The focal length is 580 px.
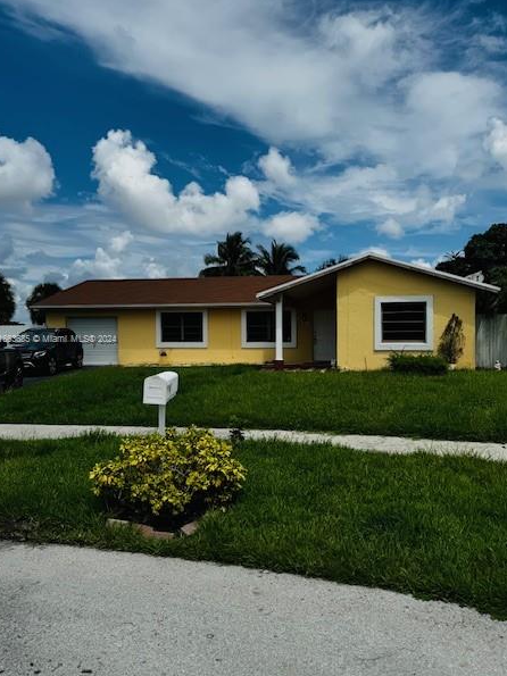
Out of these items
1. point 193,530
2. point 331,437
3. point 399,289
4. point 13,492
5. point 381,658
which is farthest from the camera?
point 399,289

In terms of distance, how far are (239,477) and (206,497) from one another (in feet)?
1.19

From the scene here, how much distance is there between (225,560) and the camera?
4150 mm

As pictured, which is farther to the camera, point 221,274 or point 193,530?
point 221,274

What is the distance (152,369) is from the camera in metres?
17.4

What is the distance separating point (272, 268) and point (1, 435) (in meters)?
38.7

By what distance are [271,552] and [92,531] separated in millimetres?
1552

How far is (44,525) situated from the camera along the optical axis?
4.92m

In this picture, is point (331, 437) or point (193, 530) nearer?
point (193, 530)

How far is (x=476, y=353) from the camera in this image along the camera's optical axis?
1763cm

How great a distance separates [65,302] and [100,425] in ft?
43.2

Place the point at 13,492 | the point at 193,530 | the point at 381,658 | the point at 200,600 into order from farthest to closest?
1. the point at 13,492
2. the point at 193,530
3. the point at 200,600
4. the point at 381,658

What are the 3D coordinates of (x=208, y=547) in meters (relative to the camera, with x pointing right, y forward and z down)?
(-0.33, 4.28, 1.56)

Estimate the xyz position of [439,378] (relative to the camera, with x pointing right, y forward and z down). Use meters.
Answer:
(4.26, 13.15, 0.94)

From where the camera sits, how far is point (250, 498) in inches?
213

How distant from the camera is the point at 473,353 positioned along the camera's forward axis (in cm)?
1597

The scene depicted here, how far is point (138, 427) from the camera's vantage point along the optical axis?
31.4 feet

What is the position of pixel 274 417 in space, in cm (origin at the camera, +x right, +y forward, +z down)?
(36, 975, 135)

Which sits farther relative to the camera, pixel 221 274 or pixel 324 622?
pixel 221 274

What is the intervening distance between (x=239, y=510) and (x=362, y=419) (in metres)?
4.75

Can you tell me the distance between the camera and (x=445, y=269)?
40.4 m

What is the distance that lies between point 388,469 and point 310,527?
2.12 meters

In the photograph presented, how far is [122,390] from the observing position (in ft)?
42.0
